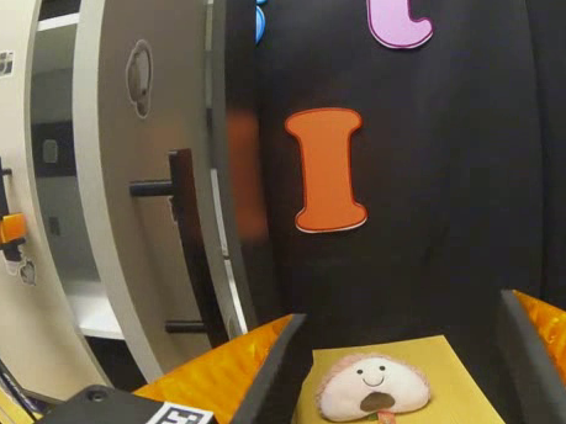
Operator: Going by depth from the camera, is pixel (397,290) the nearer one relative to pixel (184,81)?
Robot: No
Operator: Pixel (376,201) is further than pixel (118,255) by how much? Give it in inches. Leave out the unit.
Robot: 27.1
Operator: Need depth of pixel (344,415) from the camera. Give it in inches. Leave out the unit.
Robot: 25.7
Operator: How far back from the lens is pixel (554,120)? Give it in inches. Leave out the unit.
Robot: 31.3
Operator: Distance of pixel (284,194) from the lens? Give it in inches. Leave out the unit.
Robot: 35.2
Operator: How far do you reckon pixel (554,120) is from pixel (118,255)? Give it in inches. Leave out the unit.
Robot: 39.8
